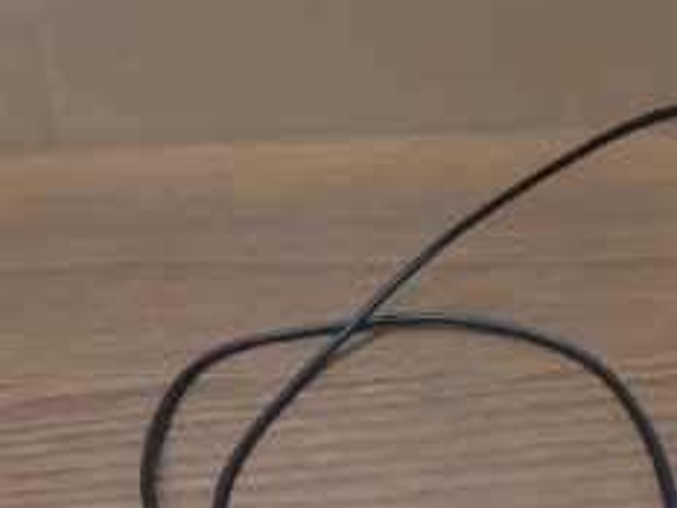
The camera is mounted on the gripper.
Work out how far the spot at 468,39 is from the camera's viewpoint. Maybe 61.3 cm.
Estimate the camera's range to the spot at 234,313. It's 46.0 cm away.
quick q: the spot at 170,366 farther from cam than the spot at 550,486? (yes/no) Yes.
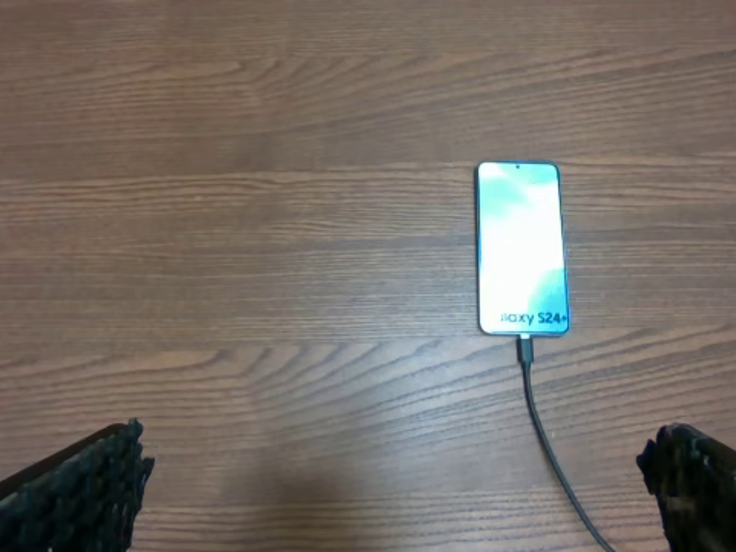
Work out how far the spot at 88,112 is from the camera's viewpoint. Maybe 47.8 cm.
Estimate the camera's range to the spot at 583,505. It's 38.1 cm away.
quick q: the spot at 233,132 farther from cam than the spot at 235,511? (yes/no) Yes.
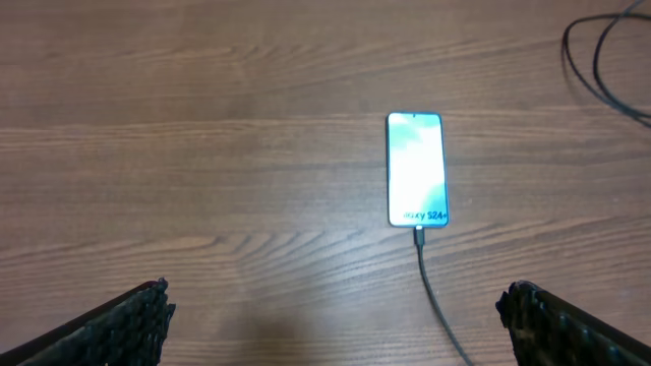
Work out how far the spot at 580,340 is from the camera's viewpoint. Maybe 6.7 cm.
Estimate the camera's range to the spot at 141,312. It's 8.0 cm away.
